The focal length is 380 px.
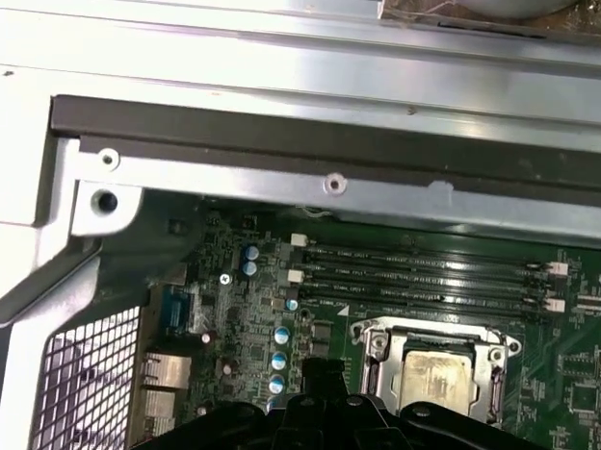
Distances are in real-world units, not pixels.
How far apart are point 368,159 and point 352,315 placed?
0.162 meters

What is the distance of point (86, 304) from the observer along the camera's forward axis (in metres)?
0.097

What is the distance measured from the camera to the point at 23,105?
82mm

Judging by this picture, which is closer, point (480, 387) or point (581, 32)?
point (480, 387)

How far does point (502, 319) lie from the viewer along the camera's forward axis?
0.745ft

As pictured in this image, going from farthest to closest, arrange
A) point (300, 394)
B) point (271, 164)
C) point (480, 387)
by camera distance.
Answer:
point (480, 387), point (300, 394), point (271, 164)

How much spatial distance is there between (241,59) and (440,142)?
0.704ft

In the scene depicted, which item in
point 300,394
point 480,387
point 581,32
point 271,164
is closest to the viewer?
point 271,164

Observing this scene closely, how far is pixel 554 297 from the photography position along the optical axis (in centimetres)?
21.3

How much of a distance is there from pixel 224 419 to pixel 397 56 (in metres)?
0.249

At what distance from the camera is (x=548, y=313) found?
0.703 feet

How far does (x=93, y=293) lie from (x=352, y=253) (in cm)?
15.6

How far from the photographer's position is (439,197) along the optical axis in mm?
83

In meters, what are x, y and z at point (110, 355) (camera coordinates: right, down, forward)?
(-0.083, 0.057, 0.165)

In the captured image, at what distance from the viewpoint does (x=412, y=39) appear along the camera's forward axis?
263 millimetres

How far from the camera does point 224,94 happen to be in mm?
260

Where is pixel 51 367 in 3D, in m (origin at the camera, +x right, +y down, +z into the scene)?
(-0.083, 0.048, 0.125)

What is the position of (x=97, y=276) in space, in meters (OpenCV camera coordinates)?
(-0.052, 0.013, 0.097)

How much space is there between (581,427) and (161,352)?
0.811 ft

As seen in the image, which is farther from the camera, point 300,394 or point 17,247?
point 300,394

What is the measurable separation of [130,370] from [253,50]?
21.2 centimetres

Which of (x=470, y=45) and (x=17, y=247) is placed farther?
(x=470, y=45)

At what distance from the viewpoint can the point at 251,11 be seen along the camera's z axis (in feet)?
0.858
